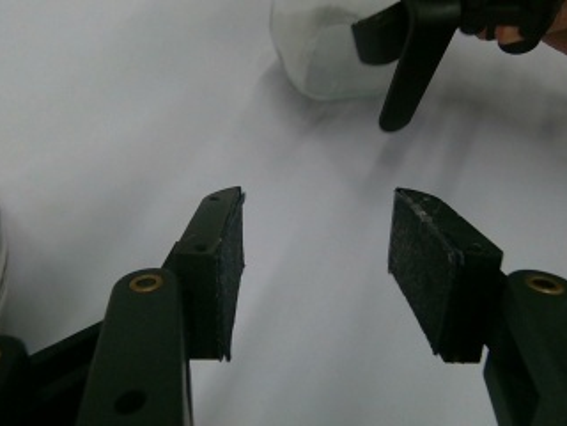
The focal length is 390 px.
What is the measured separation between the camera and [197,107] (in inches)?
8.75

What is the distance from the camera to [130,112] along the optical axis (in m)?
0.210

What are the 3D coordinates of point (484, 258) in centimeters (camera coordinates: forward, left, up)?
(7.3, -3.8, -0.9)

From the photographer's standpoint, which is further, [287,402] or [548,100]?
[548,100]

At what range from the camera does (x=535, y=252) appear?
240mm

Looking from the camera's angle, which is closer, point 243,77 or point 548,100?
point 243,77

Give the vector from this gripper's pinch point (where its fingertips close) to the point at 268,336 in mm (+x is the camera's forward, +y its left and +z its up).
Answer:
(67, 16, -55)

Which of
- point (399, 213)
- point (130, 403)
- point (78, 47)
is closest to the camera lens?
point (130, 403)

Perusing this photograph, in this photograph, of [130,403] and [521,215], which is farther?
[521,215]

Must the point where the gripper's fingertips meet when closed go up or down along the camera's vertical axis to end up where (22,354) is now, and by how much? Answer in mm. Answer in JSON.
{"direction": "down", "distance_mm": 20}

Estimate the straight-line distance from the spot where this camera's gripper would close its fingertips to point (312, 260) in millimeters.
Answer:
92

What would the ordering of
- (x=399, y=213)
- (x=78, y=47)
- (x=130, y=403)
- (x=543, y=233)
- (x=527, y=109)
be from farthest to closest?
(x=527, y=109) > (x=543, y=233) > (x=78, y=47) > (x=399, y=213) > (x=130, y=403)

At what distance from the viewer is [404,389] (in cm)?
18.4

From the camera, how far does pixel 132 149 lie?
0.201 m

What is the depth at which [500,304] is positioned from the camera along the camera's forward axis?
0.073m

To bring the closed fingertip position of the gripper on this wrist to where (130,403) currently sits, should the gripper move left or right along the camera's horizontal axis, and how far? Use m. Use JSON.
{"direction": "left", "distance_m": 0.029}

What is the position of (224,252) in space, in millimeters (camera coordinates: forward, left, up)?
(84, 13, -9)

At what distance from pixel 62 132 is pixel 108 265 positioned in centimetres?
7.7

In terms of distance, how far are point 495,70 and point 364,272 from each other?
216 mm

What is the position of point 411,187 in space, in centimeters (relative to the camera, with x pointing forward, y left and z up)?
(23.6, -7.9, 1.6)

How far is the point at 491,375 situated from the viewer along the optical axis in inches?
2.91

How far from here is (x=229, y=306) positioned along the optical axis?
0.289 feet

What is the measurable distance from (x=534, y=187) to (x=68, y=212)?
286 millimetres

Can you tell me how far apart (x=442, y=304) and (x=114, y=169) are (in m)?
0.170

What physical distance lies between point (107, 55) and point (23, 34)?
0.150ft

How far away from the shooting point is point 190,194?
198 mm

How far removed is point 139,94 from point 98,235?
0.282ft
